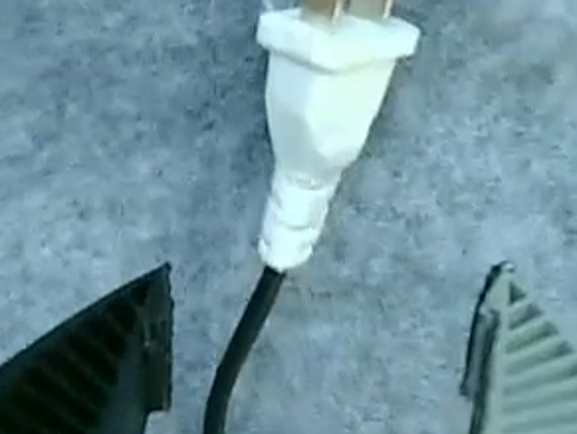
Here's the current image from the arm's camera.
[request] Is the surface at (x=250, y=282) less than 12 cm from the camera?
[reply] no
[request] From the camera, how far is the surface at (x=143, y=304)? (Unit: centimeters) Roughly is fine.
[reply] 12
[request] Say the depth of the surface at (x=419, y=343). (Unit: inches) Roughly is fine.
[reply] 7
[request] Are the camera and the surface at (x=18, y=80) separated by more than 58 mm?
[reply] yes
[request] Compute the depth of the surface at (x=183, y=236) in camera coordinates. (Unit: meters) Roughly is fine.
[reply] 0.15
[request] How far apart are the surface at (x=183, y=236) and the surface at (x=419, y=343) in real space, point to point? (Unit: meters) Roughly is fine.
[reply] 0.05
